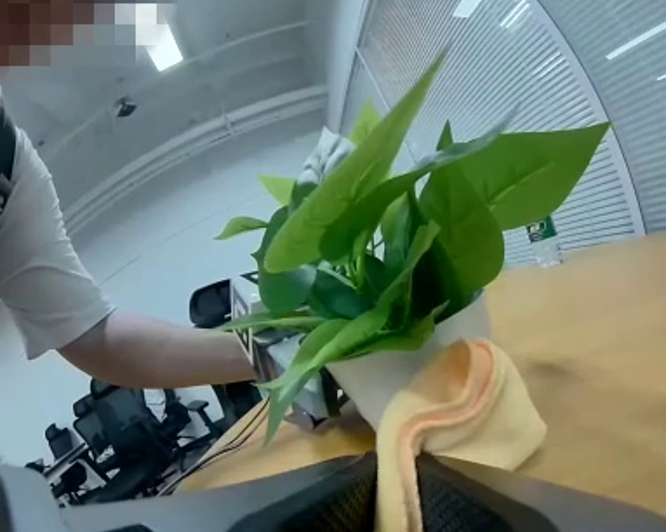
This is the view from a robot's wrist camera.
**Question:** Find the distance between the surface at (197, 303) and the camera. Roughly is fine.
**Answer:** 127 cm.

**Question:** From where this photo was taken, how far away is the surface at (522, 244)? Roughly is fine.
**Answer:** 94 cm.

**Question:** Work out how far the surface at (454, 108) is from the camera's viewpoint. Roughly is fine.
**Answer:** 107 cm.

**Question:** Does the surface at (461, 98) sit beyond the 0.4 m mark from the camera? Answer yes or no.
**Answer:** Yes.

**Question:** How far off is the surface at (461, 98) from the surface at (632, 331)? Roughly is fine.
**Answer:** 121 cm.

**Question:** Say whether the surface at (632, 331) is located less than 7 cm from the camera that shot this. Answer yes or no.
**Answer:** No.

